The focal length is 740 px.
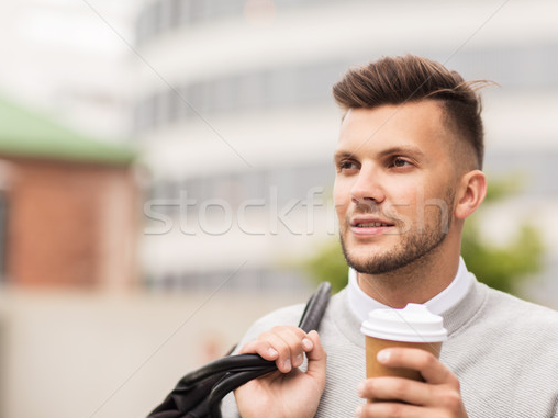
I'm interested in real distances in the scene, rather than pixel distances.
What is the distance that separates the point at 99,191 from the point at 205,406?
2286 cm

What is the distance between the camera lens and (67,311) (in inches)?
550

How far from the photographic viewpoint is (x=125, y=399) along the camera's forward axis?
523 inches

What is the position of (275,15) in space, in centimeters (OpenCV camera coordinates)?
(-16, -803, 3064)

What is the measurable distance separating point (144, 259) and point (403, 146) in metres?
32.8

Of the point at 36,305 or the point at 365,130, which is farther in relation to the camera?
the point at 36,305

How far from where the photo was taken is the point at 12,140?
22.7 m

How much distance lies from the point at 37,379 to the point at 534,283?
985 cm

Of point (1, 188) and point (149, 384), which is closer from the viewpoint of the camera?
point (149, 384)

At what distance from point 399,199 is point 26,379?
13402 mm

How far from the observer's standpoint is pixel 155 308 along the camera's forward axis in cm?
1349

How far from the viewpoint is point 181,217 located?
3074 cm

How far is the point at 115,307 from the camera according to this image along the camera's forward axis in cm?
1364

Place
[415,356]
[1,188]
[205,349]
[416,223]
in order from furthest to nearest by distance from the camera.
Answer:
[1,188], [205,349], [416,223], [415,356]

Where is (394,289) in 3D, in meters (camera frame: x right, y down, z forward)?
(0.38, 0.26, 2.37)

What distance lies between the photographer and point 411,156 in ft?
7.55

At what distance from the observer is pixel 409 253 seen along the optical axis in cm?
229

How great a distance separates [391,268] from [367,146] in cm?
39

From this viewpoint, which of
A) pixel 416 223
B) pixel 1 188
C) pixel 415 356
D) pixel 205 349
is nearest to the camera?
pixel 415 356

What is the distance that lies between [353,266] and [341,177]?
12.4 inches

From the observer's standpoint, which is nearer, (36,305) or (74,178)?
(36,305)

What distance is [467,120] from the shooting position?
8.11 ft

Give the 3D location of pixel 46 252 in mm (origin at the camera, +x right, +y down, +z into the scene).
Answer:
(-7289, 1380, 23273)
